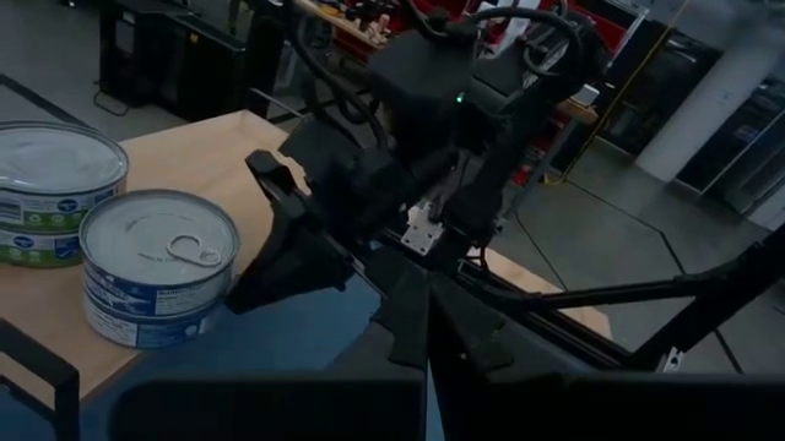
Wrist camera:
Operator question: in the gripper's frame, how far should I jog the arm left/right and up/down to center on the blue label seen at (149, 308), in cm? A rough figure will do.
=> 15 centimeters left, then 7 centimeters down
